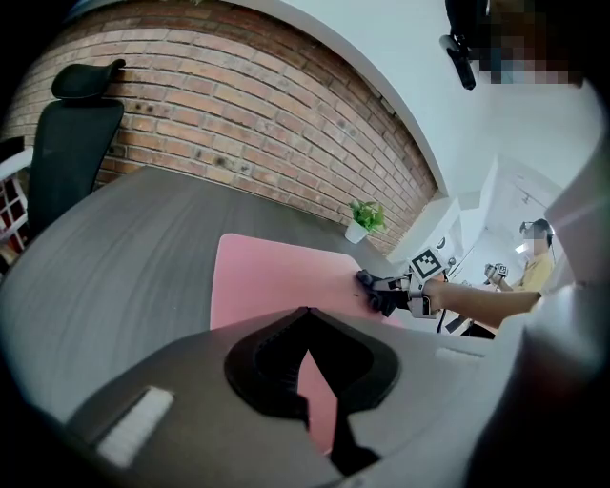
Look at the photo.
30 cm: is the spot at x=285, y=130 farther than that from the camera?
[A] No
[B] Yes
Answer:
B
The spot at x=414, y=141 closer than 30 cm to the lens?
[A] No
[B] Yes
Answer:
A
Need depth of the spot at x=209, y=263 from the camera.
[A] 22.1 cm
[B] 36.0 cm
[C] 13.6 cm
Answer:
A
